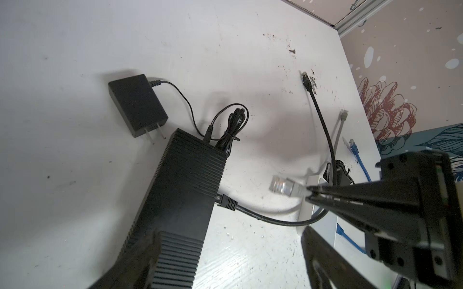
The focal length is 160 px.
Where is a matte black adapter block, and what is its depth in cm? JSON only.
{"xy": [132, 94], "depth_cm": 15.7}
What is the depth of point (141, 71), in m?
0.191
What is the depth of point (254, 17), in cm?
33.8
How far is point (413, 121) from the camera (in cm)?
51.2
